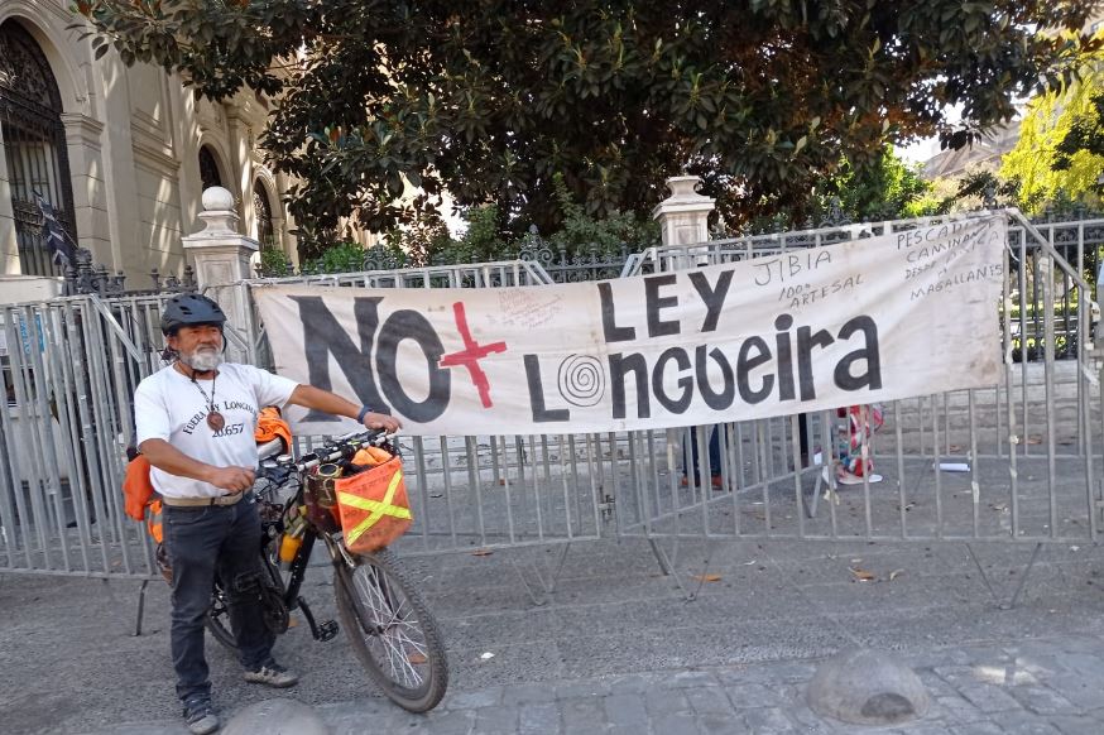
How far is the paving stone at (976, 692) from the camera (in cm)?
326.1
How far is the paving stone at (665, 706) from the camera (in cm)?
333.6
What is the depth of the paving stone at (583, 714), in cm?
331.9
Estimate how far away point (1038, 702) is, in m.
3.146
